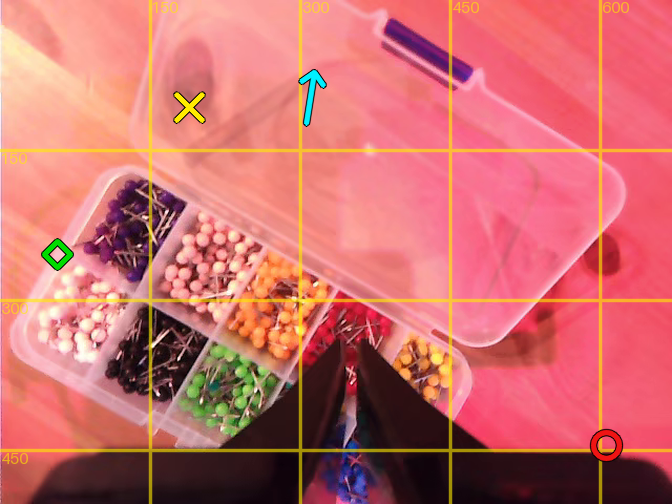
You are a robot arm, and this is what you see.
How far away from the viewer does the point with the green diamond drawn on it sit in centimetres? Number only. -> 14.2
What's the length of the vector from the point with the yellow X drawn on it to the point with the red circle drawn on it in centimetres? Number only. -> 18.2
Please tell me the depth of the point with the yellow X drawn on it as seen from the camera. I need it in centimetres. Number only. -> 15.5
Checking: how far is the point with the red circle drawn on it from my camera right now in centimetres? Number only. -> 16.6
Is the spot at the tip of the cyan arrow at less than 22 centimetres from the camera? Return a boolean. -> True
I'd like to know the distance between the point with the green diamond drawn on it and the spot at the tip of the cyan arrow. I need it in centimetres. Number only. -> 9.7
